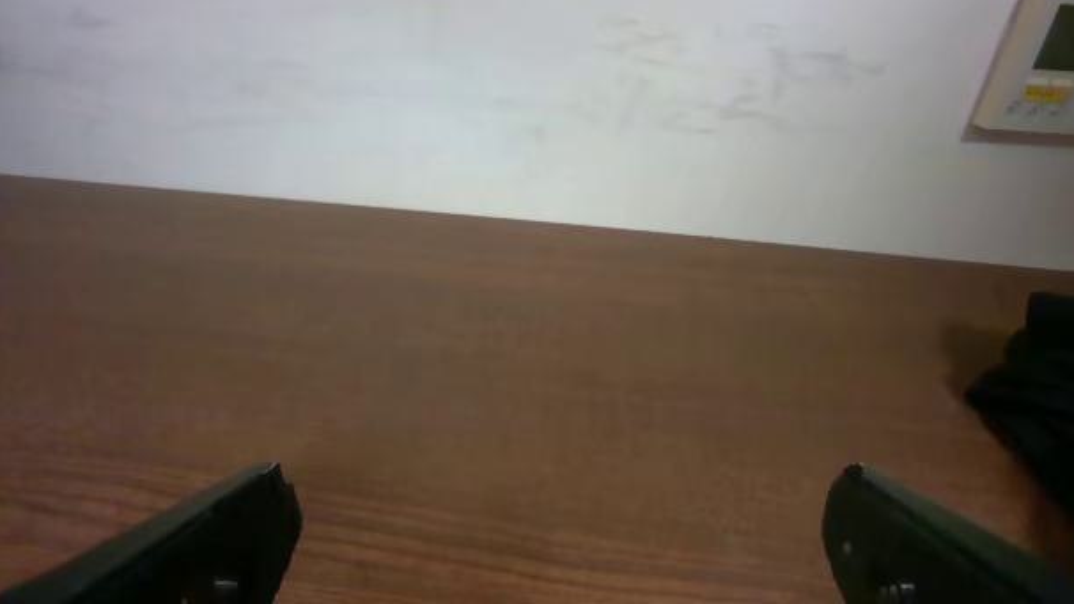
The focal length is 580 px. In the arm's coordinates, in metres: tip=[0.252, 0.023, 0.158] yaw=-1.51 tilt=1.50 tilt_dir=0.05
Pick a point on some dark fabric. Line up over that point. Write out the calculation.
Dark fabric: at (1050, 399)
Going straight down, the gripper lands: below the picture
Gap right in the picture ≈ 0.313 m
Gap up in the picture ≈ 0.210 m
Picture right, in the arm's axes = (cos(yaw), sin(yaw)) = (cos(-1.51), sin(-1.51)) = (0.061, -0.998)
Picture up, in the arm's axes = (-sin(yaw), cos(yaw)) = (0.998, 0.061)
Move = gap right · picture right + gap up · picture up = 0.313 · (0.061, -0.998) + 0.210 · (0.998, 0.061) = (0.229, -0.300) m
New position = tip + move = (0.252, 0.023) + (0.229, -0.300) = (0.481, -0.277) m
Distance to move = √(0.229² + (-0.300)²) = 0.377 m
Lined up already (within 0.02 m)? 0.377 ≥ 0.02, so no
